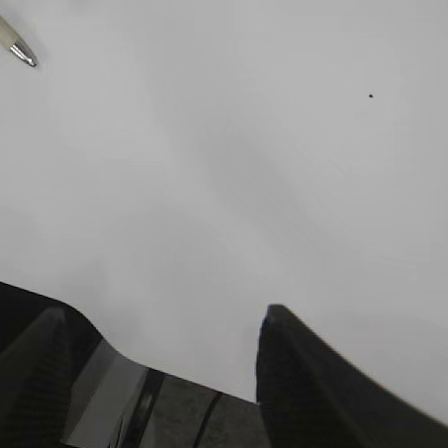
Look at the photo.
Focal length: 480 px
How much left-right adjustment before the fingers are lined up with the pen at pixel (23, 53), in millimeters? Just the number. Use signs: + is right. -79
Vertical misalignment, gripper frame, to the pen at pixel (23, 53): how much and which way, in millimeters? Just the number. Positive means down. -42
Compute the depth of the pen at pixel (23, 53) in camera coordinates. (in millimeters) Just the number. 297
